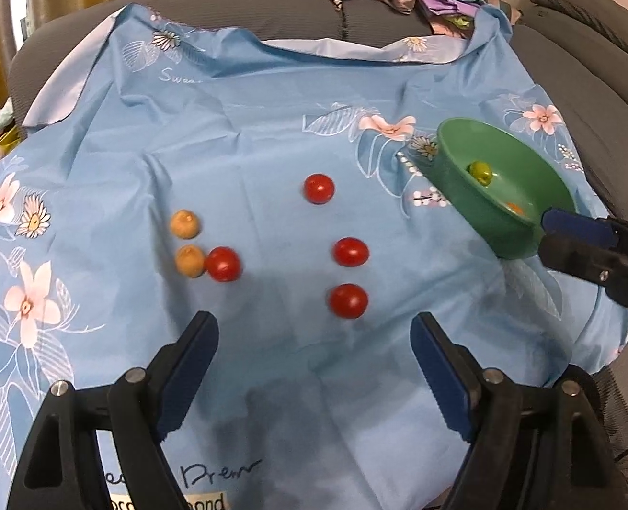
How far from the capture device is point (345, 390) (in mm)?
169

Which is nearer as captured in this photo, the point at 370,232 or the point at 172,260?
the point at 172,260

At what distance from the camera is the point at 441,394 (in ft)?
0.26

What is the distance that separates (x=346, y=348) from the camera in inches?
8.21

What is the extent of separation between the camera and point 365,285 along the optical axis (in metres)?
0.25

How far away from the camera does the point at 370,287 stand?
247 millimetres

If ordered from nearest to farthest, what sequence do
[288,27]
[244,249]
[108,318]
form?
[108,318]
[244,249]
[288,27]

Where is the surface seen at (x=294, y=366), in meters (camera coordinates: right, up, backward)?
(-0.014, -0.078, -0.196)

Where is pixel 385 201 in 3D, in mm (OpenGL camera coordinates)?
(79, 59, -314)

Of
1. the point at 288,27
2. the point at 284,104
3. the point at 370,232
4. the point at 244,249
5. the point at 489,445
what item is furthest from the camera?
the point at 288,27

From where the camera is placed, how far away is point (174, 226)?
0.24 metres

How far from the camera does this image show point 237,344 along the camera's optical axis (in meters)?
0.20

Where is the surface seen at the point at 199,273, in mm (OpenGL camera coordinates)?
(-93, -16, -224)

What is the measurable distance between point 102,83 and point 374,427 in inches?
24.55

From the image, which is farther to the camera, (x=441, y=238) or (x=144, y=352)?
(x=441, y=238)

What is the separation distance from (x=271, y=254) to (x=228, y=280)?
49 mm

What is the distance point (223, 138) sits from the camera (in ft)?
1.00

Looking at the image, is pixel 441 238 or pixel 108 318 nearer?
pixel 108 318

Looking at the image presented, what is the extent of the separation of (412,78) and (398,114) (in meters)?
0.16

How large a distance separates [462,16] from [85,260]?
3.045 ft

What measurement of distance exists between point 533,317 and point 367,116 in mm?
326

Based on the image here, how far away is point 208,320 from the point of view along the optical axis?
0.333 feet

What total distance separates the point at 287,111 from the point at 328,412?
38.7cm
